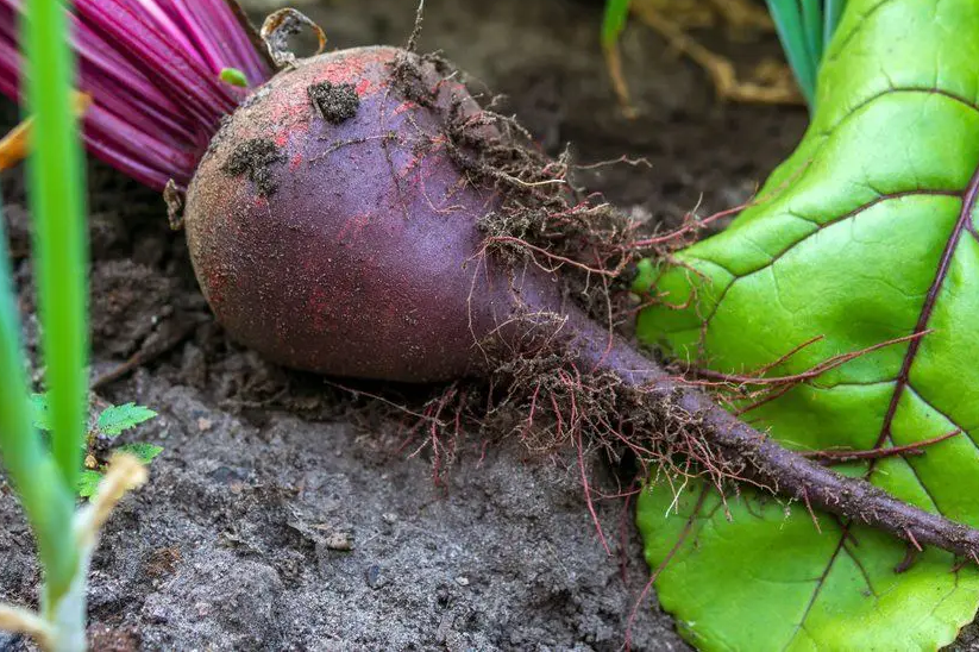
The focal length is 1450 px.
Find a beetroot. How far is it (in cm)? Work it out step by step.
Pixel: (353, 223)
Edge pixels: (256, 93), (468, 370)
Span in the image = √((468 − 256)² + (370 − 93)²) = 349 px
Real span ≈ 7.0 cm
Distance = focal length × real span ÷ span in the image = 1450 × 7.0 ÷ 349 = 29.1 cm
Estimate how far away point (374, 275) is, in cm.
28.9
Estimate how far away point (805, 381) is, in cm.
29.1
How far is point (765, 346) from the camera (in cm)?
29.3
